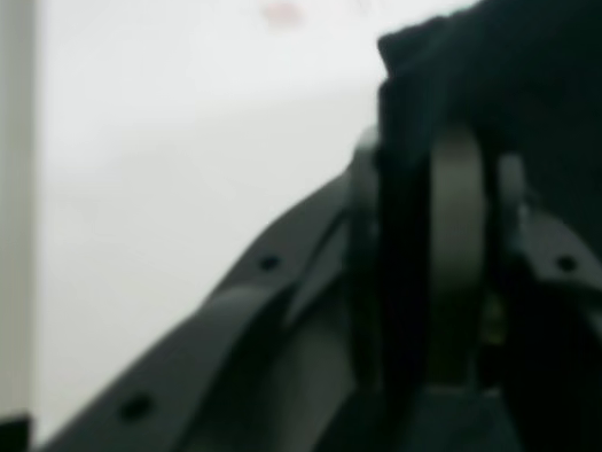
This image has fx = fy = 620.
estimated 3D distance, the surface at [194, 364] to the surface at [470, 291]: 0.04 metres
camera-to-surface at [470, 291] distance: 0.09 metres
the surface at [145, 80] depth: 0.39 metres
